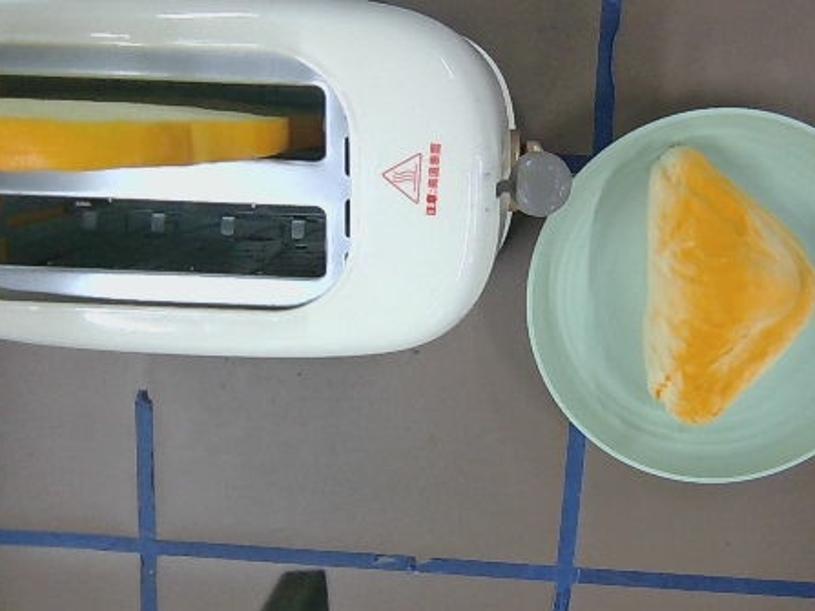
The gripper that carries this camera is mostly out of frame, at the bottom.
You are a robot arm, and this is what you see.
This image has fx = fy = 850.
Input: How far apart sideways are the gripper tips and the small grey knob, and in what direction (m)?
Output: 0.003 metres left
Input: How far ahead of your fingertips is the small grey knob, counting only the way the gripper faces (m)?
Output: 0.165 metres
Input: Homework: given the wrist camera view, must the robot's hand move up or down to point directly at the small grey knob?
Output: up
